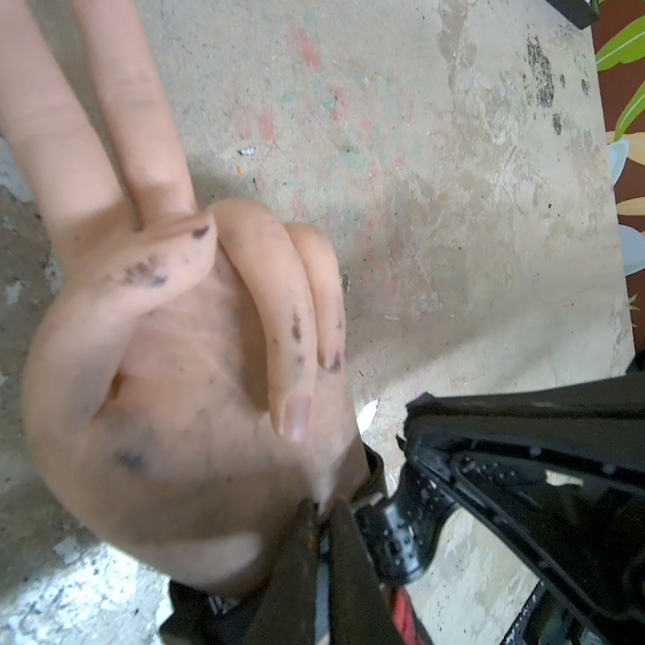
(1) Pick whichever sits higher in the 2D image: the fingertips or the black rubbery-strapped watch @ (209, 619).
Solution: the fingertips
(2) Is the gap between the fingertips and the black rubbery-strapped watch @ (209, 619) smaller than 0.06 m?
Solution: yes
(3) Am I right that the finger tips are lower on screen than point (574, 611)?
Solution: no
